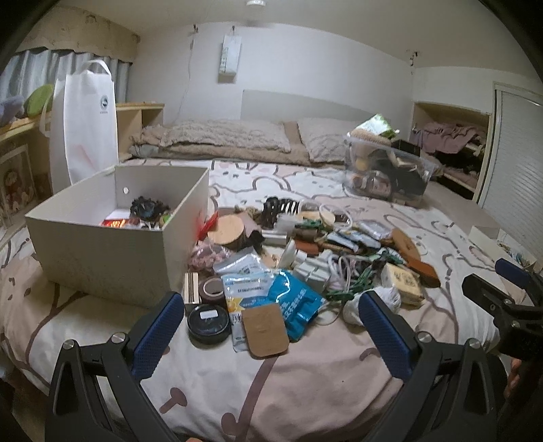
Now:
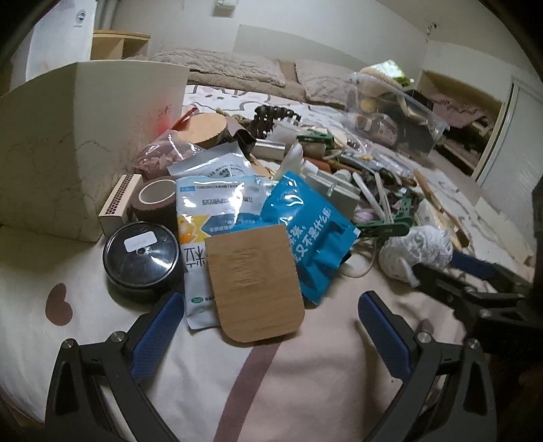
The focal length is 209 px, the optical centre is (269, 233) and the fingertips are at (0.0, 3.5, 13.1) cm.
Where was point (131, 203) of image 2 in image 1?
[200, 294]
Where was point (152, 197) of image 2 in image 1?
[211, 291]
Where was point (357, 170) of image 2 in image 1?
[338, 246]
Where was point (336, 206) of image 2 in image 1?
[310, 286]
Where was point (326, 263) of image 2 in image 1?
[302, 319]
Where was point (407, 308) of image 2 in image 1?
[359, 341]
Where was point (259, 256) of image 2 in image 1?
[267, 317]
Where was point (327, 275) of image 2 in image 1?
[302, 325]
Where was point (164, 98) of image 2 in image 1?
[197, 208]
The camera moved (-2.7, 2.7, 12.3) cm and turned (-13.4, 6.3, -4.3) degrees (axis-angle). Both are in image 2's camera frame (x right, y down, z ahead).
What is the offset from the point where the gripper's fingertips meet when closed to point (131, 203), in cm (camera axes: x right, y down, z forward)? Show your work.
In image 1: (200, 294)
Lens distortion: too large to triangulate
Estimated depth ~ 11.6 cm
Right of the camera ~ -9.2 cm
Down from the camera ~ -2.0 cm
From the fingertips = (right, down, depth) - fingertips = (-9.2, -2.0, 11.6) - (0.0, 3.5, 13.1) = (-9.2, -5.5, -1.5) cm
Between the fingers? no
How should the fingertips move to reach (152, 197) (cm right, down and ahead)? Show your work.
In image 1: (211, 291)
Lens distortion: too large to triangulate
Estimated depth ~ 12.2 cm
Right of the camera ~ -7.8 cm
Down from the camera ~ -2.3 cm
From the fingertips = (right, down, depth) - fingertips = (-7.8, -2.3, 12.2) - (0.0, 3.5, 13.1) = (-7.8, -5.8, -0.9) cm
Between the fingers? no
